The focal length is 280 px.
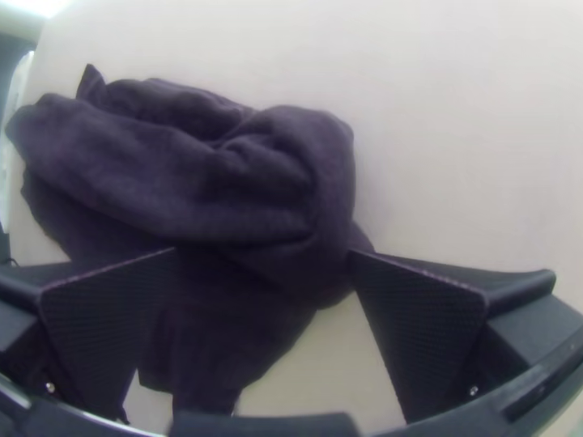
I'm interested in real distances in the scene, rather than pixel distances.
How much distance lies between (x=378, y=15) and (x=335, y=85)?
65 mm

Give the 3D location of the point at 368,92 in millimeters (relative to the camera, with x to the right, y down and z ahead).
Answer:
(51, -80, 162)

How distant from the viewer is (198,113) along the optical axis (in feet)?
0.563

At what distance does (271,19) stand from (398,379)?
239 millimetres

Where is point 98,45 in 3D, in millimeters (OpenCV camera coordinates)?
(-270, -238, 264)

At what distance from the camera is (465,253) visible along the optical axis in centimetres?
15.1

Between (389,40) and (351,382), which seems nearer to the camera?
(389,40)

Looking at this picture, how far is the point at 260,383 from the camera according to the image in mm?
201

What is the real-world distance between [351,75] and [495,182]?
4.66 inches

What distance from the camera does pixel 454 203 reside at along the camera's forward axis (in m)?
0.151

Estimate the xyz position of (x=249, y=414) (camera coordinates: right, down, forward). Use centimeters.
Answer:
(-3.3, 18.8, 21.3)

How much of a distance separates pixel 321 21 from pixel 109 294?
8.18 inches

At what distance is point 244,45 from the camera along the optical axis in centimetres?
18.8

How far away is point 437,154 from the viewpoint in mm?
152

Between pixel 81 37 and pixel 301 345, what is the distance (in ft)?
1.741

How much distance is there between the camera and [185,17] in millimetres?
207

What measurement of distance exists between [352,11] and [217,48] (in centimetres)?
11.7

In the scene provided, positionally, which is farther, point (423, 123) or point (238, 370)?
point (238, 370)

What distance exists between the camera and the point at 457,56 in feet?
0.449

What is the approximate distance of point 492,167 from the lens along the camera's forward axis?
0.458 ft
